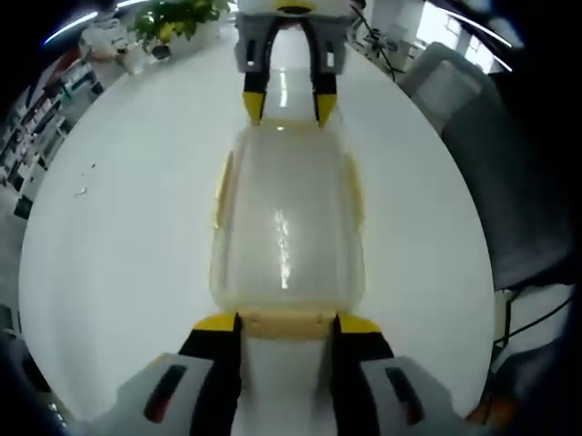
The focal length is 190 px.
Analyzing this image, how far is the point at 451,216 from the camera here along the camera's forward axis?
0.517 feet

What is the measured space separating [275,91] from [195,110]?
121 mm

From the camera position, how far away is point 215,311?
12.3cm

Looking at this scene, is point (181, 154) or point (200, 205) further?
point (181, 154)

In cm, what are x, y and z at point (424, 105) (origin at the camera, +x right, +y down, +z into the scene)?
(28.1, -24.7, 26.6)

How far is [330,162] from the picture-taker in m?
0.175

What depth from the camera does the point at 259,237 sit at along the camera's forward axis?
0.145 m

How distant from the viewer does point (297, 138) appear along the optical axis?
0.187 metres

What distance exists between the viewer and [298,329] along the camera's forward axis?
0.109 m

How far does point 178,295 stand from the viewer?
0.127 metres

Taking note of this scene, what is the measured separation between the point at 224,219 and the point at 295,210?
0.190 ft

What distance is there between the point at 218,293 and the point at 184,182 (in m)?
0.114

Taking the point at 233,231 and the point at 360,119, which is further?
the point at 360,119

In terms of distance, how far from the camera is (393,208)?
6.24 inches

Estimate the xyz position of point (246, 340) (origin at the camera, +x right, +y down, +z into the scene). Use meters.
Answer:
(-0.030, 0.081, 0.116)

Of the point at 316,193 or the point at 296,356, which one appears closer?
the point at 296,356

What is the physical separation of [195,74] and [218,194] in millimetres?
364
